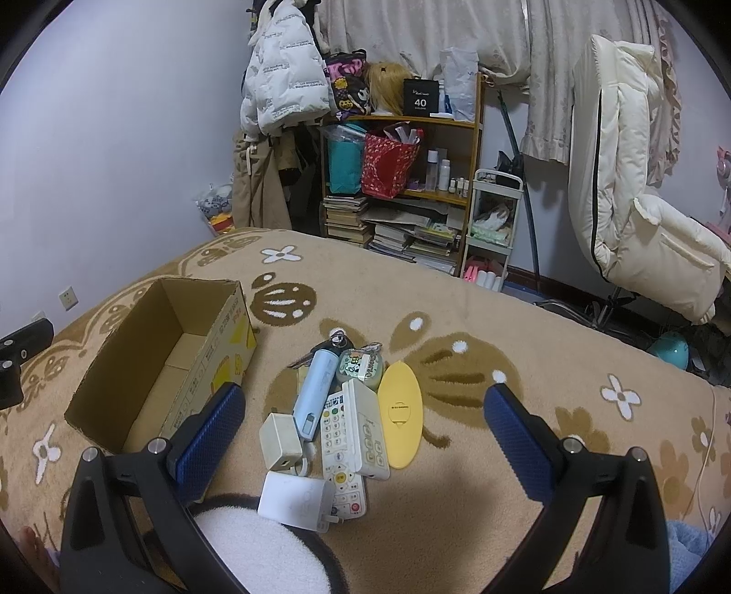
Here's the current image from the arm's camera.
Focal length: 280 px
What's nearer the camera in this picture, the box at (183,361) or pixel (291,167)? The box at (183,361) is in front.
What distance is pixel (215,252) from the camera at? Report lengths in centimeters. It's about 63.3 cm away.
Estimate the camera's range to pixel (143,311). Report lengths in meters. It's roughly 0.283 m from the lens.
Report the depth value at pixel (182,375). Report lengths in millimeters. Somewhere near 318 mm.
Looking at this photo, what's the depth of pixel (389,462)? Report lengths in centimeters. About 25.0 cm from the camera.
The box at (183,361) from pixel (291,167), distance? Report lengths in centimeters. It's about 112.2 cm.
